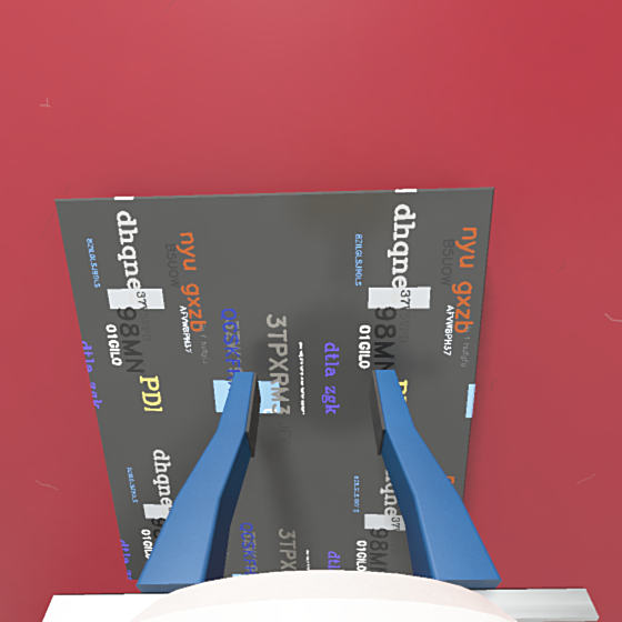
- depth of the box at x=306, y=342: 144 mm
- the point at x=400, y=54 observed depth: 136 mm
- estimated depth of the point at x=143, y=162: 153 mm
